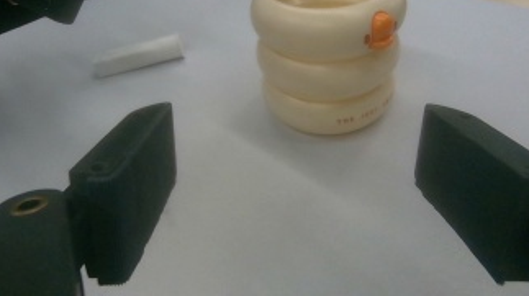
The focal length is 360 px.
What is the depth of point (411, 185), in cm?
22.7
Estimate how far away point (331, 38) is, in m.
0.208
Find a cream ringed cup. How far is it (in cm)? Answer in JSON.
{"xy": [326, 41], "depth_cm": 20.9}
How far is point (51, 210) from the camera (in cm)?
6.0
